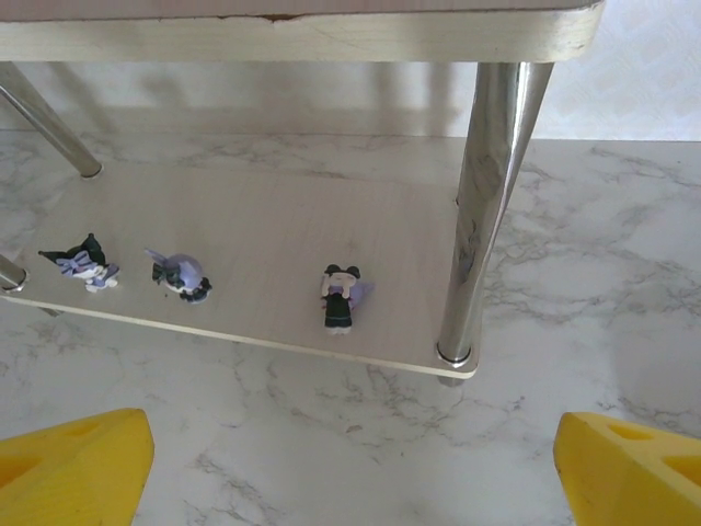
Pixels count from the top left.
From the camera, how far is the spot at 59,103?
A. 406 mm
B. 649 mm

B. 649 mm

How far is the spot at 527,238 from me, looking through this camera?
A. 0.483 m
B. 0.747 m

A. 0.483 m

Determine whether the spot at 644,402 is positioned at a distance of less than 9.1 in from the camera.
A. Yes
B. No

B. No

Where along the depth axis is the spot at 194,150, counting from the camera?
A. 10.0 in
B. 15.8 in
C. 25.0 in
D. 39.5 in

C. 25.0 in

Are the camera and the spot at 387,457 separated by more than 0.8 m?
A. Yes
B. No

B. No

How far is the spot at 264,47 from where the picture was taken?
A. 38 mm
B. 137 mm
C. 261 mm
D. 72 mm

B. 137 mm

